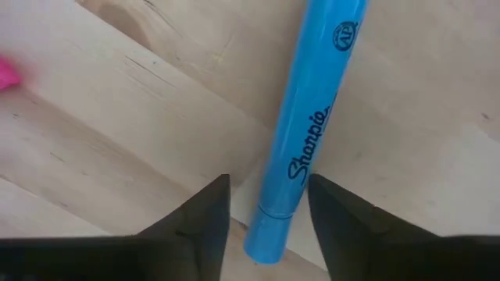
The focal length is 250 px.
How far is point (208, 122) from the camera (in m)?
0.106
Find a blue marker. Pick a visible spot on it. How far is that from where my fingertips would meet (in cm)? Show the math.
Where the fingertips would meet: pixel (273, 185), depth ≈ 10.9 cm
Blue marker: pixel (308, 133), depth ≈ 8.6 cm
Forward = object depth - fingertip depth = 8.6 - 10.9 = -2.3 cm
Right of the fingertips ≈ 1.0 cm
Down from the fingertips ≈ -2.1 cm
Total distance = sqrt(forward^2 + right^2 + down^2) = sqrt((-2.3)^2 + 1.0^2 + (-2.1)^2) = 3.3 cm
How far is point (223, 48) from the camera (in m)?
0.095
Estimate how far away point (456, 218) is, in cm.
11.5
